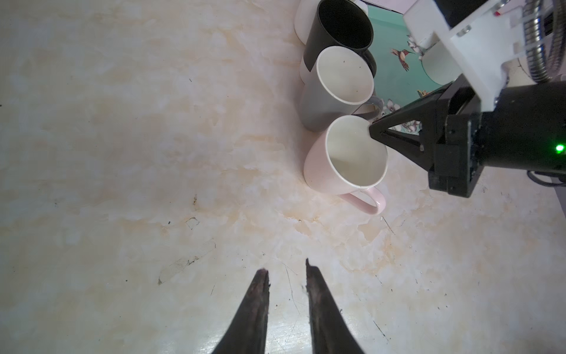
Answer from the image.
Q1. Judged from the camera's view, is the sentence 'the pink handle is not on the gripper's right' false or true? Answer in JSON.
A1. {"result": "false"}

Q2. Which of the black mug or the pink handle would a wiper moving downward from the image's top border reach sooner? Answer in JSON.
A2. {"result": "the black mug"}

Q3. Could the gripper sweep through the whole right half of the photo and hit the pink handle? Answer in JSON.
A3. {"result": "yes"}

